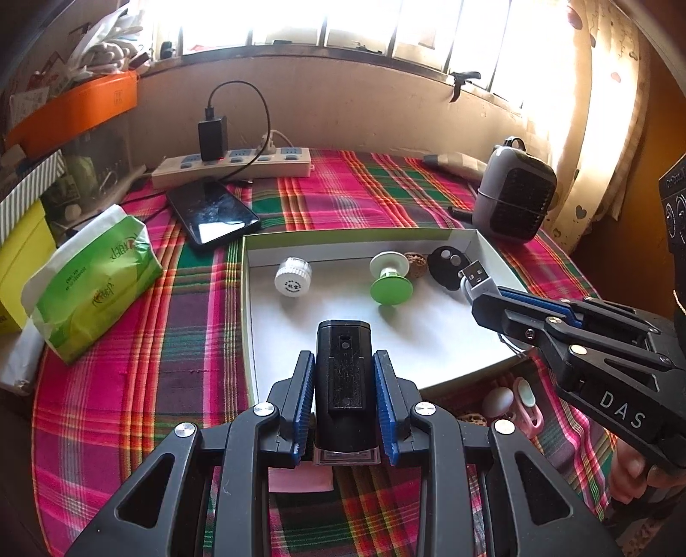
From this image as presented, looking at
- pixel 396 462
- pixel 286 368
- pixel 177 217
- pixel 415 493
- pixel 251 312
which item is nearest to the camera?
pixel 396 462

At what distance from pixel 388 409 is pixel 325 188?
1.063 feet

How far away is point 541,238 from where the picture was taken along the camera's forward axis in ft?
1.258

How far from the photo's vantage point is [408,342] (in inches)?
7.62

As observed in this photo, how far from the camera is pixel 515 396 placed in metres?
0.151

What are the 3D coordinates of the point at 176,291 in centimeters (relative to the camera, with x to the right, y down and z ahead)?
(-14.2, 0.0, 19.4)

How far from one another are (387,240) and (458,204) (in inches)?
9.10

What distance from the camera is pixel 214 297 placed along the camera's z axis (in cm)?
19.8

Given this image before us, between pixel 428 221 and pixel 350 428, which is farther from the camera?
pixel 428 221

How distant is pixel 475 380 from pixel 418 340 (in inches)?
2.17

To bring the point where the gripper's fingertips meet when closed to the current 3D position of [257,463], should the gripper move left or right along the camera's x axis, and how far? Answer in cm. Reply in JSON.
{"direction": "left", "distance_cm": 2.2}

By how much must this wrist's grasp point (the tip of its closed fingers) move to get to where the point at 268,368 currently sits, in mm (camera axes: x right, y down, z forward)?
(-49, 16, 34)

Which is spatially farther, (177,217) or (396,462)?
(177,217)

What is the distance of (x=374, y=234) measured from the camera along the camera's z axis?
0.759ft

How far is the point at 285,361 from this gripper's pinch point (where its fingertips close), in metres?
0.056

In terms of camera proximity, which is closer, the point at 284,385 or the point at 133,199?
the point at 284,385

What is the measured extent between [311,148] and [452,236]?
0.379 metres

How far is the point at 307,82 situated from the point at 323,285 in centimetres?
42.7

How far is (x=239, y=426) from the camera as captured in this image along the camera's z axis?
0.223 feet

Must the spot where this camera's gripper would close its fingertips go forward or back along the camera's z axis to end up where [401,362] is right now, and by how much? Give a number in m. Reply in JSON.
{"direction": "forward", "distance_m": 0.051}

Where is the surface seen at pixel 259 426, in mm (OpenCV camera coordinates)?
(-25, 41, 69)

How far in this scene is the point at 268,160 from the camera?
342mm

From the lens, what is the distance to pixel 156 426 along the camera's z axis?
0.121 meters

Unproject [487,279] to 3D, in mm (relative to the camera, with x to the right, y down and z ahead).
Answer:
(81, -7, 132)

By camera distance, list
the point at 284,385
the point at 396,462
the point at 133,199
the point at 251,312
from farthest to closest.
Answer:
the point at 133,199 > the point at 251,312 > the point at 284,385 > the point at 396,462

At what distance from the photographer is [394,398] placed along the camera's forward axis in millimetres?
84

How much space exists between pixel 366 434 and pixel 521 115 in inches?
32.25
